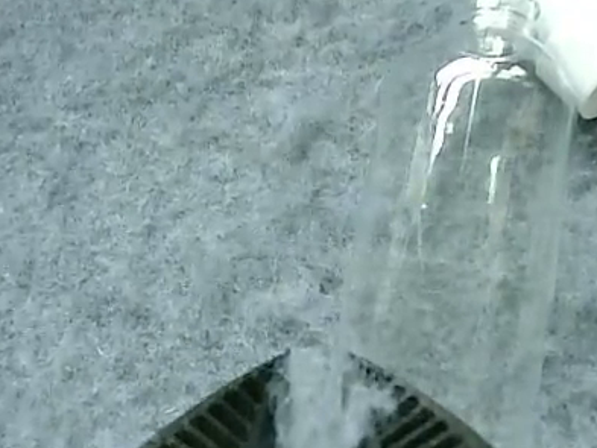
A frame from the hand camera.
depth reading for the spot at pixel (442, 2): 18.4 cm
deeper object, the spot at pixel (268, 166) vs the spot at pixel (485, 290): the spot at pixel (268, 166)
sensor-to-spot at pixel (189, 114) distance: 19.5 cm
